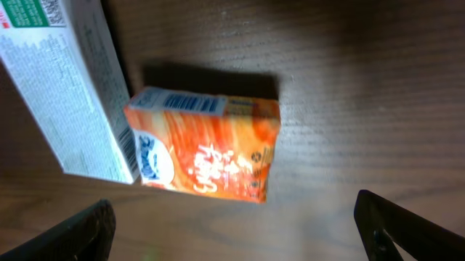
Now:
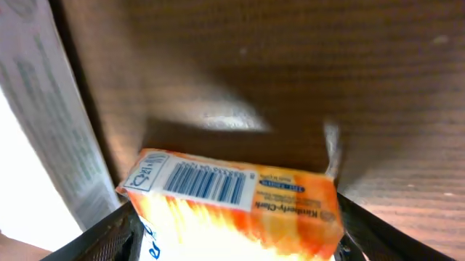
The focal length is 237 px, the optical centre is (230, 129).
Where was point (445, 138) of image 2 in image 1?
[371, 63]
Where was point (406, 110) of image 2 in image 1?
[341, 44]
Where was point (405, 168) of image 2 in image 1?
[350, 90]
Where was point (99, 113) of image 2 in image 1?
[129, 70]
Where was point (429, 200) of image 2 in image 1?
[373, 116]
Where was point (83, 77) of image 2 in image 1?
[119, 43]
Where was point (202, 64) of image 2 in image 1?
[200, 24]
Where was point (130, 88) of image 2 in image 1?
[152, 48]
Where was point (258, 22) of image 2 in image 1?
out of view
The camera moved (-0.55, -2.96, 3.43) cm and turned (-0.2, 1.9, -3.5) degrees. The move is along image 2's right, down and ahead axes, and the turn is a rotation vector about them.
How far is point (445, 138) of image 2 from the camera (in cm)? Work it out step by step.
Match in image 1: (371, 63)
Lens distortion: small
Without the rotation = (371, 63) rotated by (0.2, -1.9, 3.5) degrees = (364, 72)
Shift in x = 364 - 445 = -81 px
Pixels from centre = 364 - 230 = 134 px
Depth = (focal length * move right - pixels from centre * move ahead) / shift = (237 * (-0.55) - 134 * 3.43) / (-81) = (-130.35 - 459.62) / (-81) = -589.97 / (-81) = 7.3 cm
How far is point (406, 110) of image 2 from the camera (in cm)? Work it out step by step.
Match in image 1: (341, 44)
Lens distortion: small
Without the rotation = (341, 44) rotated by (0.2, -1.9, 3.5) degrees = (337, 51)
Shift in x = 337 - 406 = -69 px
Pixels from centre = 337 - 230 = 107 px
Depth = (focal length * move right - pixels from centre * move ahead) / shift = (237 * (-0.55) - 107 * 3.43) / (-69) = (-130.35 - 367.01) / (-69) = -497.36 / (-69) = 7.2 cm
